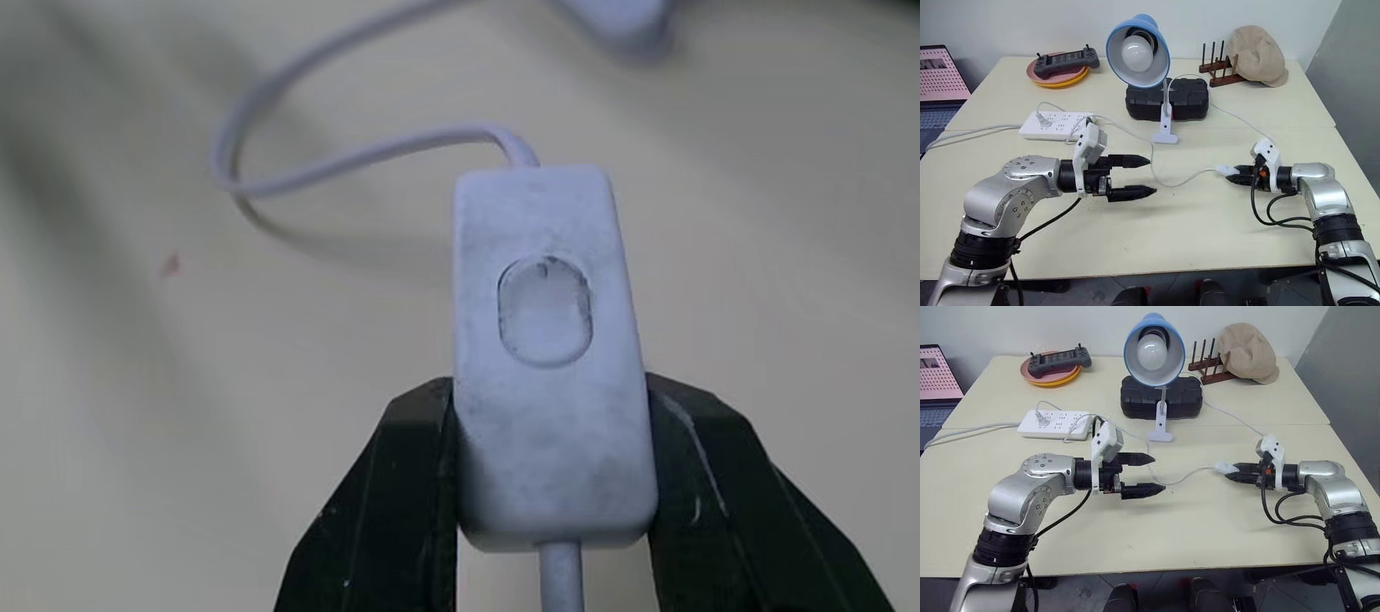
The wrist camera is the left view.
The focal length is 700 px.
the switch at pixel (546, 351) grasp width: 1.2 centimeters
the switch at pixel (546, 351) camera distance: 8.6 centimeters
